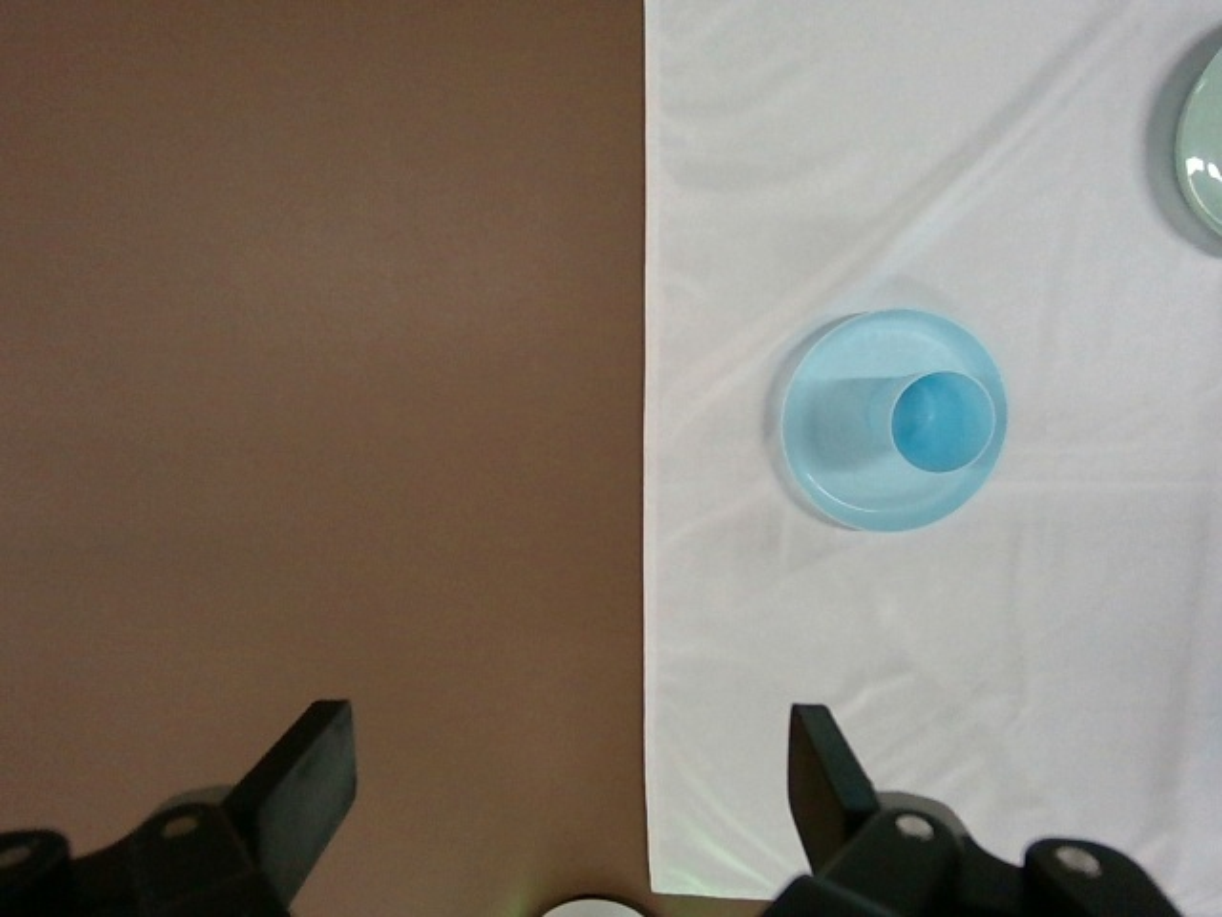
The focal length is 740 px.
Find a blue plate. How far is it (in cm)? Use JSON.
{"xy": [888, 495], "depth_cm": 62.7}
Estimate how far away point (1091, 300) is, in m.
0.598
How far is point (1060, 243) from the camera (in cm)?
59.0
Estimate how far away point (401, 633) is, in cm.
66.7
